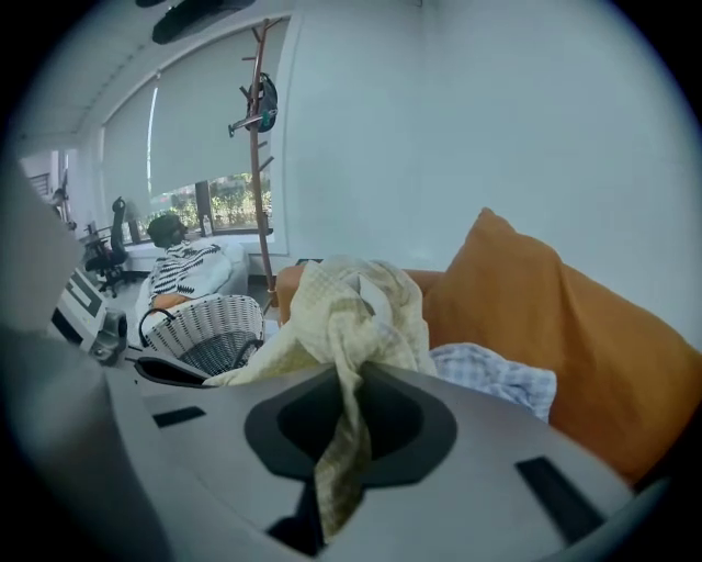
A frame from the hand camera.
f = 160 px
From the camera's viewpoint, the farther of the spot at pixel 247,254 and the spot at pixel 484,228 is the spot at pixel 247,254.
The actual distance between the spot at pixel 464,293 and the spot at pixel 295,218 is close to 110 cm.
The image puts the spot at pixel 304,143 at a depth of 85 cm.
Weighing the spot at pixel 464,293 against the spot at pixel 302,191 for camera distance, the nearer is the spot at pixel 464,293.
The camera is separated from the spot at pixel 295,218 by 106 cm.
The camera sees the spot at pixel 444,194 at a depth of 92 cm.
